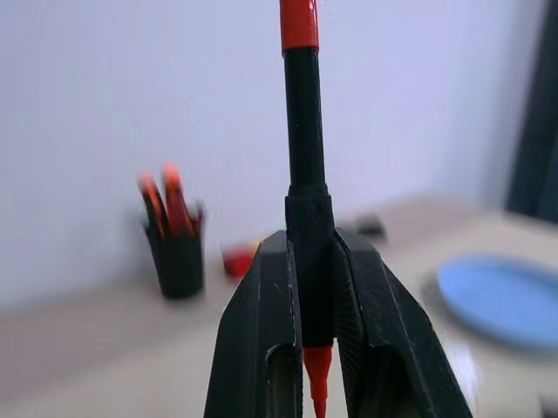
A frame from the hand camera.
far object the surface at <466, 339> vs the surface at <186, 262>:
The surface at <186, 262>.
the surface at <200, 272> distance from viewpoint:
50.6 cm.
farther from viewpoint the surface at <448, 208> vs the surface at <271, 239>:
The surface at <448, 208>.
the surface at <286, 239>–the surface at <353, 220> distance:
69.5 cm.
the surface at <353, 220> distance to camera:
76.5 cm.
